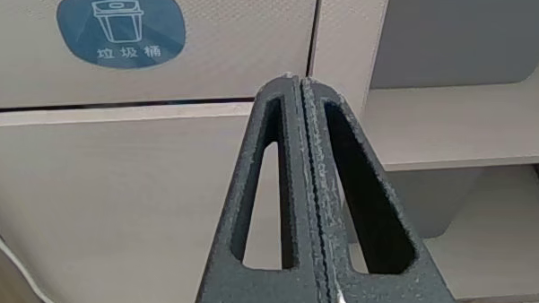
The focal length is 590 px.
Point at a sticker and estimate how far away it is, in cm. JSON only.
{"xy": [117, 18], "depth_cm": 46.4}
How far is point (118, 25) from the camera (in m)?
0.472
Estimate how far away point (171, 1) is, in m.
0.455
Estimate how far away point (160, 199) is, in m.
0.664
